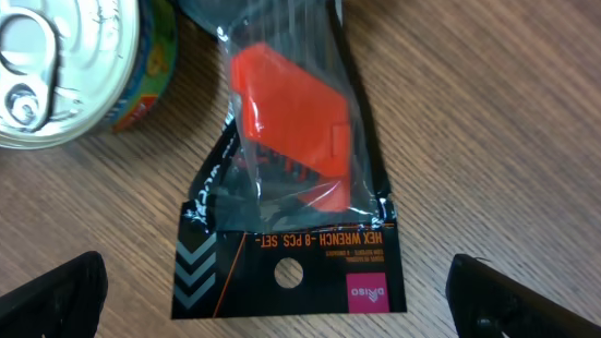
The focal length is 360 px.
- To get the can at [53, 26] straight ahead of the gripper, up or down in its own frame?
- up
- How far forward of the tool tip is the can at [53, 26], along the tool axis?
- ~1.2 inches
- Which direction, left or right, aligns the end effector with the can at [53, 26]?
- left
